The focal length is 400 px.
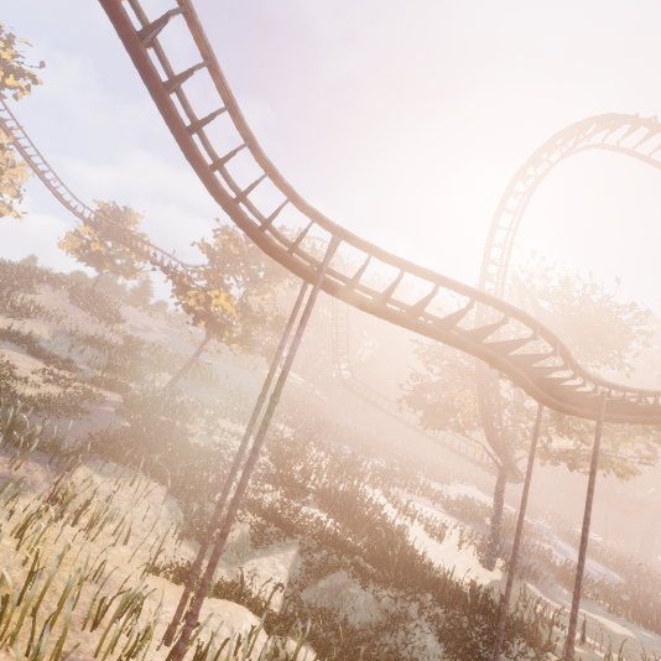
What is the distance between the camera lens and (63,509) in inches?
501

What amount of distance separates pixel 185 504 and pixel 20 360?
53.1 ft

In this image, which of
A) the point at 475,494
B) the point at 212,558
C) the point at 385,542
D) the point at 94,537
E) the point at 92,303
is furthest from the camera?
the point at 475,494

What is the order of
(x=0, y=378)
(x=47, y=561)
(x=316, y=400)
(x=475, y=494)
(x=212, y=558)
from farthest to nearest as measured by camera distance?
(x=316, y=400) → (x=475, y=494) → (x=0, y=378) → (x=47, y=561) → (x=212, y=558)

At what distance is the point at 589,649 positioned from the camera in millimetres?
17839

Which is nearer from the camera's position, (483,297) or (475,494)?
(483,297)

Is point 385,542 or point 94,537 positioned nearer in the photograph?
point 94,537

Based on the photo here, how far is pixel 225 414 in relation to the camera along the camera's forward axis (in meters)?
32.7

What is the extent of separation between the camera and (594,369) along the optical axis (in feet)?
192

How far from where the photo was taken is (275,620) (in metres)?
11.8

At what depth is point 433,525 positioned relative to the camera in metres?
29.0

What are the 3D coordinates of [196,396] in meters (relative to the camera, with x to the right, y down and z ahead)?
(-11.62, 5.66, 34.32)

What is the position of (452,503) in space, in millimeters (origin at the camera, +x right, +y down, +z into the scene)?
(10979, 15530, 36529)

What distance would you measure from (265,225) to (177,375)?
23616mm

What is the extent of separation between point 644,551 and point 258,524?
219 feet

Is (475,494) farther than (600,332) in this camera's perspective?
Yes

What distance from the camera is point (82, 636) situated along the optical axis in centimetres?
755

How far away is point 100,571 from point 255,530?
7.11 metres

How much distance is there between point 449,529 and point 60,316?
3891 centimetres

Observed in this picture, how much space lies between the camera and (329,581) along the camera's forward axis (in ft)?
48.3

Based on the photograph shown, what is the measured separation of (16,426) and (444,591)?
705 inches

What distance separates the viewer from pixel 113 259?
42984 millimetres

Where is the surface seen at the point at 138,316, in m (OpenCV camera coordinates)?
(-27.03, -2.07, 55.22)
